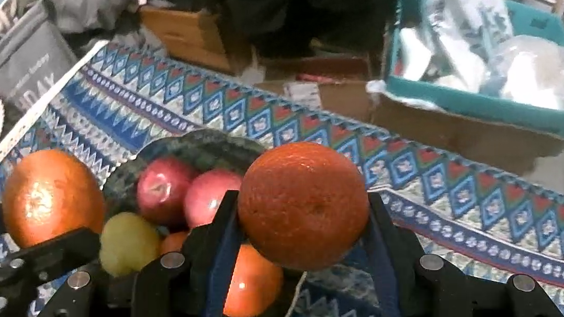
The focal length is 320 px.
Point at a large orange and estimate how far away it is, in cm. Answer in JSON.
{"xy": [302, 207], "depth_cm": 9.1}
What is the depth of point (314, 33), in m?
0.835
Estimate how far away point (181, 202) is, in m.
0.290
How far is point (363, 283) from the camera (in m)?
0.244
